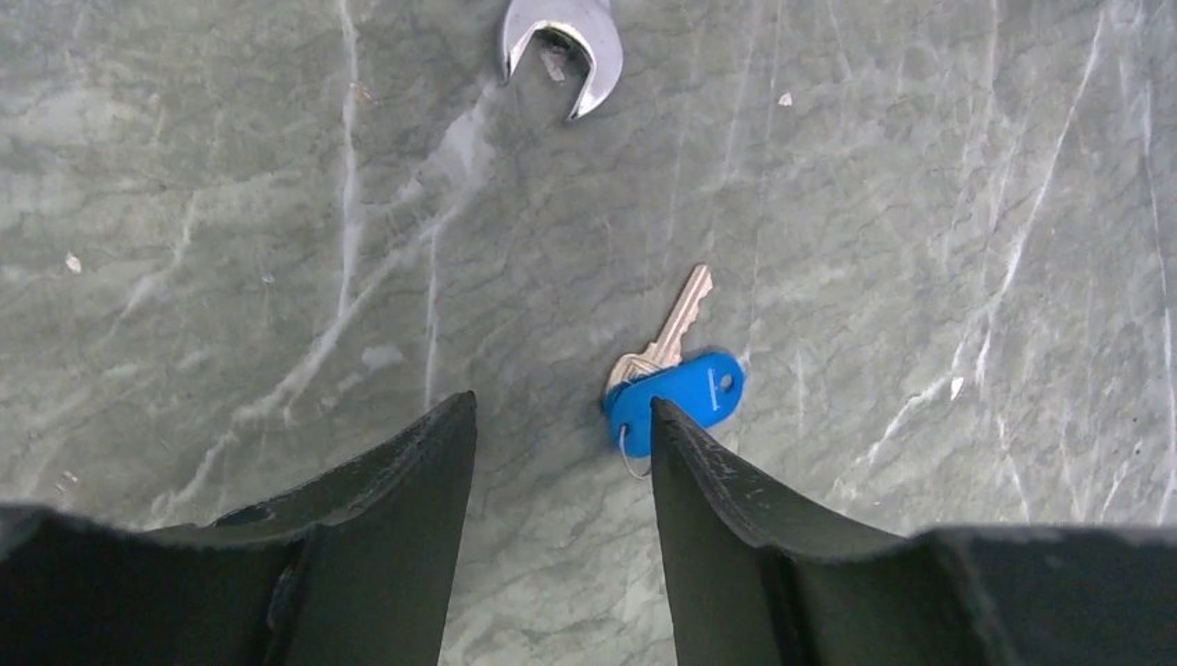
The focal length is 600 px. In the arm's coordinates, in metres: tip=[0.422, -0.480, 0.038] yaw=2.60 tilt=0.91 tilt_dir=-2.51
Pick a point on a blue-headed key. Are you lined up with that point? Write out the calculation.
Blue-headed key: pixel (700, 385)
Spot straight below the gripper: (540, 397)
Offset right in the image ≈ 0.048 m
Offset up in the image ≈ 0.002 m
Image right, in the arm's axes = (cos(yaw), sin(yaw)) = (cos(2.60), sin(2.60)) = (-0.857, 0.516)
Image up, in the arm's axes = (-sin(yaw), cos(yaw)) = (-0.516, -0.857)
Move = offset right · image right + offset up · image up = 0.048 · (-0.857, 0.516) + 0.002 · (-0.516, -0.857) = (-0.042, 0.023) m
New position = tip + move = (0.422, -0.480) + (-0.042, 0.023) = (0.380, -0.457) m
Distance to move = √((-0.042)² + 0.023²) = 0.048 m
Lined up (within 0.02 m)? 0.048 ≥ 0.02, so no
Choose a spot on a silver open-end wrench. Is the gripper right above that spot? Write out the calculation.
Silver open-end wrench: pixel (590, 38)
Spot straight below the gripper: (540, 397)
Offset right in the image ≈ 0.011 m
Offset up in the image ≈ 0.094 m
Image right, in the arm's axes = (cos(yaw), sin(yaw)) = (cos(2.60), sin(2.60)) = (-0.857, 0.516)
Image up, in the arm's axes = (-sin(yaw), cos(yaw)) = (-0.516, -0.857)
Move = offset right · image right + offset up · image up = 0.011 · (-0.857, 0.516) + 0.094 · (-0.516, -0.857) = (-0.058, -0.075) m
New position = tip + move = (0.422, -0.480) + (-0.058, -0.075) = (0.364, -0.555) m
Distance to move = √((-0.058)² + (-0.075)²) = 0.095 m
Lined up (within 0.02 m)? 0.095 ≥ 0.02, so no
